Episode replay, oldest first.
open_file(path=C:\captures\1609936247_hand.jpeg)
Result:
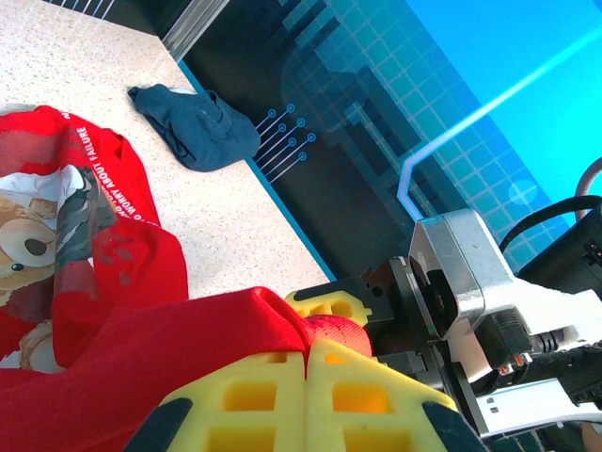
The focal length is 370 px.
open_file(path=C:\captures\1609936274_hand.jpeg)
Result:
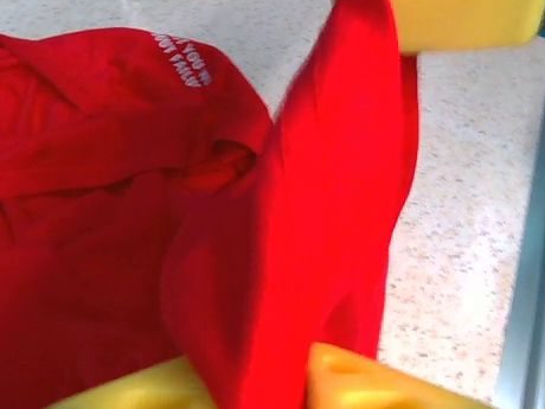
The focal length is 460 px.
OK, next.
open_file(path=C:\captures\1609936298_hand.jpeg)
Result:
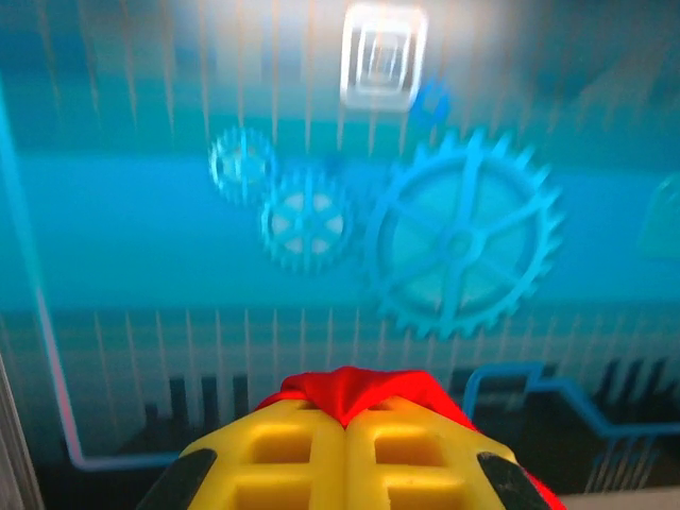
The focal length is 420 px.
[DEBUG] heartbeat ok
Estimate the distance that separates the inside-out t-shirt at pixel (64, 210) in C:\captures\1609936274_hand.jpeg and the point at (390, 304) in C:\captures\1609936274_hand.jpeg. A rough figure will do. around 22 cm
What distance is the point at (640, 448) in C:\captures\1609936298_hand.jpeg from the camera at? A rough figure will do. around 74 cm
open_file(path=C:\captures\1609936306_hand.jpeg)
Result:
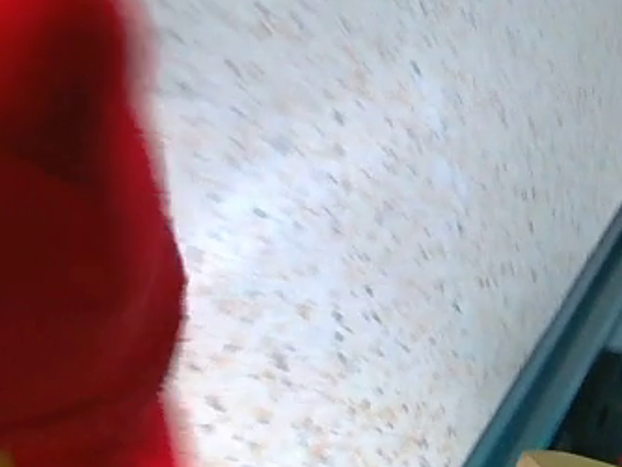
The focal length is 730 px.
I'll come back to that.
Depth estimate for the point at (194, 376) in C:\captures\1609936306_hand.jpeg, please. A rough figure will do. around 18 cm
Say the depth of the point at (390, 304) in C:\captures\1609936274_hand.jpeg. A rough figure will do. around 31 cm
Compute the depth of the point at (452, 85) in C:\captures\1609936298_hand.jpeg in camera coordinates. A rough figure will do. around 48 cm
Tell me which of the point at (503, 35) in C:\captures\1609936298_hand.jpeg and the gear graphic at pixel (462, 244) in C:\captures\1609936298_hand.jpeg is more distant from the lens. the gear graphic at pixel (462, 244) in C:\captures\1609936298_hand.jpeg
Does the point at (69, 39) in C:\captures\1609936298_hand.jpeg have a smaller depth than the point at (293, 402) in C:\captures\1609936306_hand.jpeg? no
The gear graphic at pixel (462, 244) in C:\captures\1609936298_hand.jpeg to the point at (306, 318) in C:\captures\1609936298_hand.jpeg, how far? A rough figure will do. around 23 cm
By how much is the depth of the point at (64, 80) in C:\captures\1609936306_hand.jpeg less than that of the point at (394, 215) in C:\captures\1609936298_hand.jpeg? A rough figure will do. 39 cm
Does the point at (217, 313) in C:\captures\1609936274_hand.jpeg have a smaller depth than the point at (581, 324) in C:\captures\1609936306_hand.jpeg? yes
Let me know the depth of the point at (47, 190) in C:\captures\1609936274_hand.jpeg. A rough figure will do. around 29 cm
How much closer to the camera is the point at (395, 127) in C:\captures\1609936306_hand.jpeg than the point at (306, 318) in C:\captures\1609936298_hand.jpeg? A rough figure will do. 31 cm
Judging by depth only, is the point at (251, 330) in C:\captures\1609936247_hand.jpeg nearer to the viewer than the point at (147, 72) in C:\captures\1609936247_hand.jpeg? yes
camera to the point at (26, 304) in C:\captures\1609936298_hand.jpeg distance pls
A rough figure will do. around 50 cm
